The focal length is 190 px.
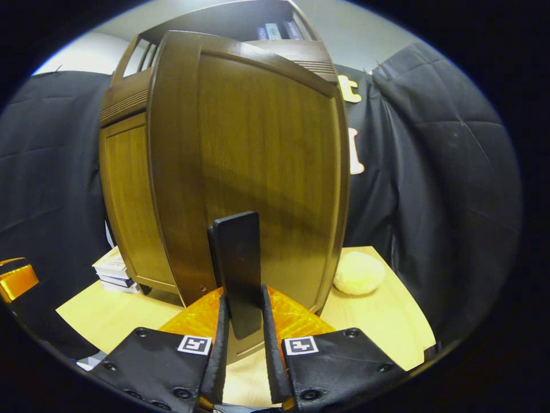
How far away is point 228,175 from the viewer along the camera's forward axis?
0.125 metres

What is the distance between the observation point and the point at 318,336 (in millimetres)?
70

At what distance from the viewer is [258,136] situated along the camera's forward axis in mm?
136

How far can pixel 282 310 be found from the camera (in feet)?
0.358

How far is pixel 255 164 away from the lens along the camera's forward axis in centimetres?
14.0

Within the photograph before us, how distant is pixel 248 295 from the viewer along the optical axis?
0.416 ft

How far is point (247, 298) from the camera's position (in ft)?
0.415

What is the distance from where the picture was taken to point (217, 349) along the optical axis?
0.188 feet

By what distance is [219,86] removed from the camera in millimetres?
102
